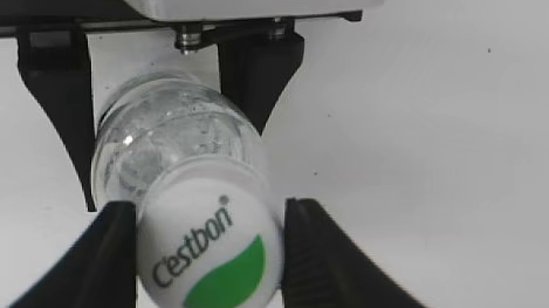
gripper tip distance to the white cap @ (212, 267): 0.3 inches
